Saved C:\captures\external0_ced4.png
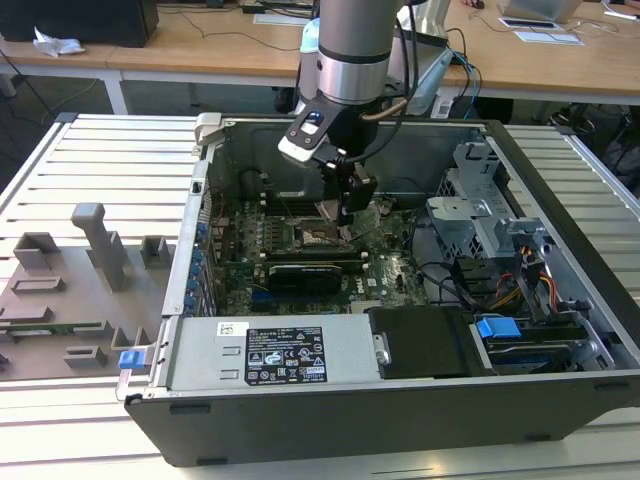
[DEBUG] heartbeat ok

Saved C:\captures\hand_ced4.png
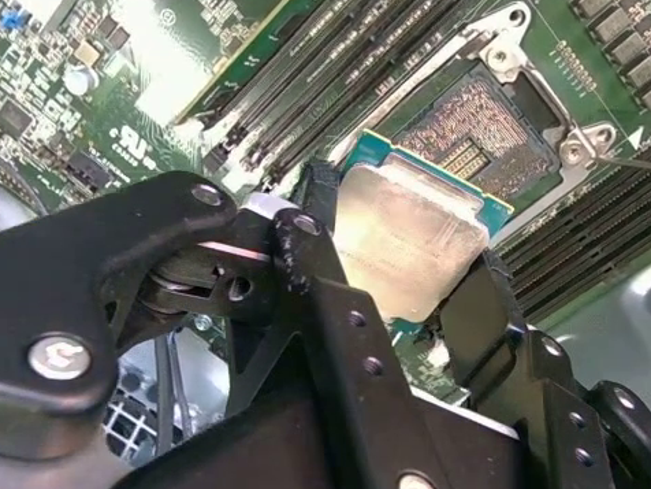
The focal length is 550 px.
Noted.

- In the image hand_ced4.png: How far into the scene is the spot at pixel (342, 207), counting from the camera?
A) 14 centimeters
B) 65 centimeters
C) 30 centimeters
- A) 14 centimeters
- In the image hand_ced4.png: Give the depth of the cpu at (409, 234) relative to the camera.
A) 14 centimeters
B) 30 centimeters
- A) 14 centimeters
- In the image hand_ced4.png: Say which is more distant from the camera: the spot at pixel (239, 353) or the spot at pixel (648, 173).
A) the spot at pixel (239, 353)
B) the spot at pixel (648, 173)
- B) the spot at pixel (648, 173)
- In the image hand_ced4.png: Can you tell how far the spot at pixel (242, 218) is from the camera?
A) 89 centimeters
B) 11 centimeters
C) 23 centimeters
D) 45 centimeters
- B) 11 centimeters
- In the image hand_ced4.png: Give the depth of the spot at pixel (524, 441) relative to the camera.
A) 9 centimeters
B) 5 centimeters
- A) 9 centimeters
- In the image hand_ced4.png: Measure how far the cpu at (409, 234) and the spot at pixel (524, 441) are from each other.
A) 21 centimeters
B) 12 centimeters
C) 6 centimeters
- C) 6 centimeters
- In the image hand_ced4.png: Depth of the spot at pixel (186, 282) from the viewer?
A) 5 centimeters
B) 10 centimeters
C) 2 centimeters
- B) 10 centimeters
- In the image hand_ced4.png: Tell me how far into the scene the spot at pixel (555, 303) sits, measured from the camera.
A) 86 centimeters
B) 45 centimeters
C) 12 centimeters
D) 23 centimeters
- D) 23 centimeters
